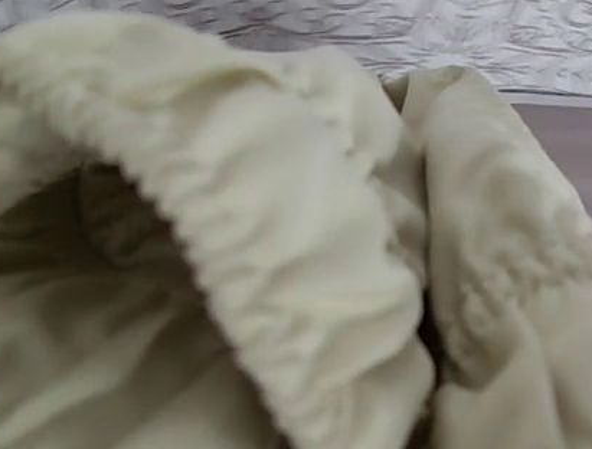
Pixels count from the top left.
Say how far pixel (434, 58) is from pixel (578, 49). (Unit: millimetres) A rough figure will do.
Answer: 98 millimetres
Estimate the distance that separates pixel (346, 30) and pixel (398, 26). (Unit: millimetres) A rough figure will do.
Answer: 30 millimetres
What's the depth to pixel (154, 9) (millimetres)? A rough figure will do.
Answer: 315 millimetres
is pixel (398, 26) further away than 160 millimetres from cam
Write 1 for yes and 0 for no.
Answer: 1
Distance of pixel (346, 30) from camera < 200 millimetres? Write 1 for yes and 0 for no.
Answer: 0
From this vantage point, how far off is pixel (434, 58) (millimetres)? A rough figure will do.
Answer: 365 millimetres
